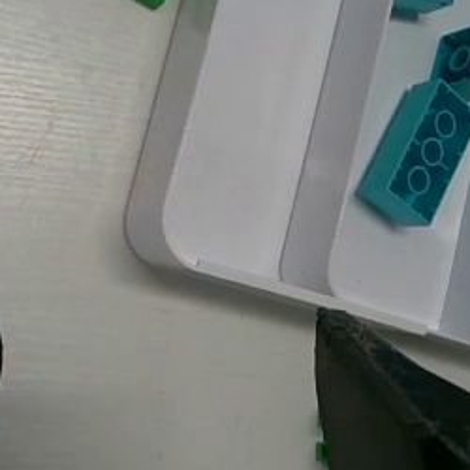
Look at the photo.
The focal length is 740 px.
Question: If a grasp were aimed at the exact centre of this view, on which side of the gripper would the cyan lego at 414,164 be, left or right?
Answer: Right.

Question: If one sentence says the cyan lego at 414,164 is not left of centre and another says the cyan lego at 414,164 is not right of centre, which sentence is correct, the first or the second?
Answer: The first.

